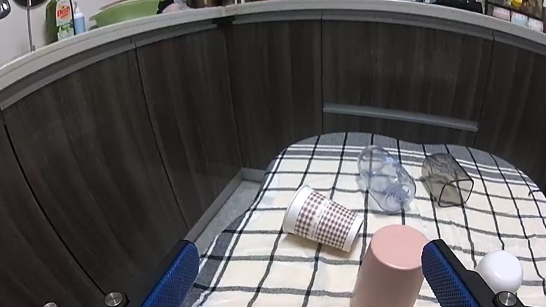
width of the checked paper cup at [322, 218] in scene: 6 cm
the checked paper cup at [322, 218] length estimate: 10 cm
the checked paper cup at [322, 218] → the pink cup at [386, 275] length: 13 cm
the pink cup at [386, 275] camera distance: 21 cm
